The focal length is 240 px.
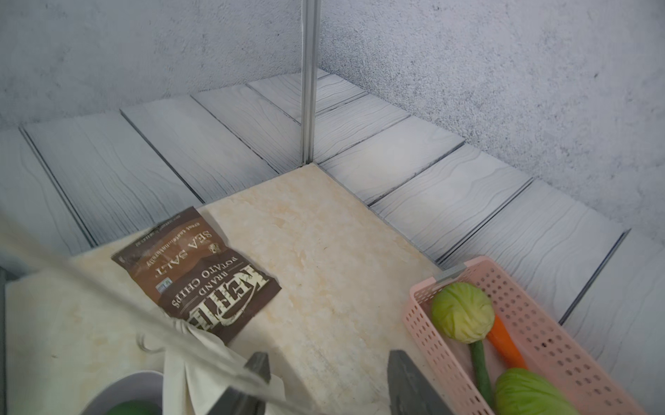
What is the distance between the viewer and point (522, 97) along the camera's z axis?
1.528 ft

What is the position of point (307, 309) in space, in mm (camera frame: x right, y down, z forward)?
(-46, 179, 427)

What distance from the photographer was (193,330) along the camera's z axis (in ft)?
1.056

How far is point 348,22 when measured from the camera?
82.7 centimetres

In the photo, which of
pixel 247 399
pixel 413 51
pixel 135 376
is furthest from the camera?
pixel 413 51

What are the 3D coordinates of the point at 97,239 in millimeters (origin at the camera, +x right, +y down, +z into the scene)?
(-482, 62, 468)

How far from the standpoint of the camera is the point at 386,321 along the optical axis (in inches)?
16.87

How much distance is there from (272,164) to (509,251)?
23.92 inches

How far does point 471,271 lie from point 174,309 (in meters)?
0.543

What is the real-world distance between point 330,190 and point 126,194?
48.6 cm

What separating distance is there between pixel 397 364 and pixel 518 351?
1.567ft

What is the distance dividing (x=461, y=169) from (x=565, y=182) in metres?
0.169

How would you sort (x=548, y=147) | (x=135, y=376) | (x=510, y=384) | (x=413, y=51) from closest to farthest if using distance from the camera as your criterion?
(x=135, y=376)
(x=510, y=384)
(x=548, y=147)
(x=413, y=51)

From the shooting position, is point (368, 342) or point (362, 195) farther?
point (362, 195)

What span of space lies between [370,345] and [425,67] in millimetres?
635

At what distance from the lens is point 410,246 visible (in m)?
0.562

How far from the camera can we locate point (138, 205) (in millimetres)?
522

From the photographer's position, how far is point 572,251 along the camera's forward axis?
40.0 cm

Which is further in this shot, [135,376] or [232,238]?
[232,238]

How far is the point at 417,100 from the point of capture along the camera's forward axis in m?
0.694

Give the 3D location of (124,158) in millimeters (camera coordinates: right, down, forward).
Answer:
(-517, -112, 578)

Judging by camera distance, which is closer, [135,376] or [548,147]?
[135,376]

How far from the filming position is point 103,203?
0.510 m
